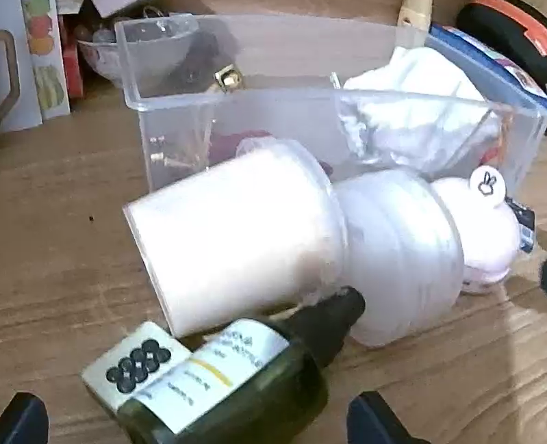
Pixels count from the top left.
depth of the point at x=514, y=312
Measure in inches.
It's 7.7 in away.
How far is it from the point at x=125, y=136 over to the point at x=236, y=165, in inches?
Straight line: 6.5 in.
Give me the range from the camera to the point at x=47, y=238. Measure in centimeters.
The point at x=47, y=238 sits about 19.1 cm away.
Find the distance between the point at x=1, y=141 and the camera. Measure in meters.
Approximately 0.263 m.
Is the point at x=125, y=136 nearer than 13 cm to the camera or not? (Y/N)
N
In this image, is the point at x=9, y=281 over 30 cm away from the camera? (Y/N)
N
